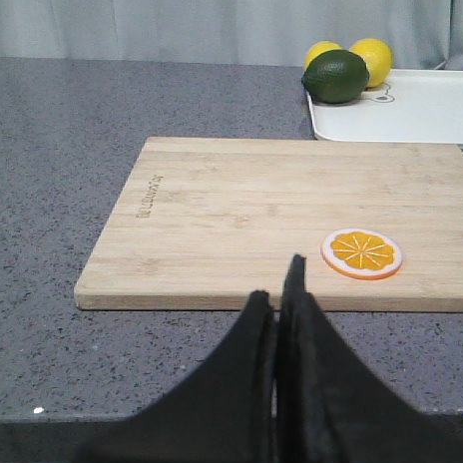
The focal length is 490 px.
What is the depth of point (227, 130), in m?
0.575
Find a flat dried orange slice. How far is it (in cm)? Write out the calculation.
Location: (362, 252)
Endpoints: (320, 248), (402, 260)
Apparent size = √((402 - 320)² + (260 - 248)²) = 83 px
True size ≈ 5.9 cm
Depth = focal length · true size / apparent size = 490 · 5.9 / 83 = 34.8 cm
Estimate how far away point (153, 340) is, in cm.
30.3
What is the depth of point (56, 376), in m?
0.279
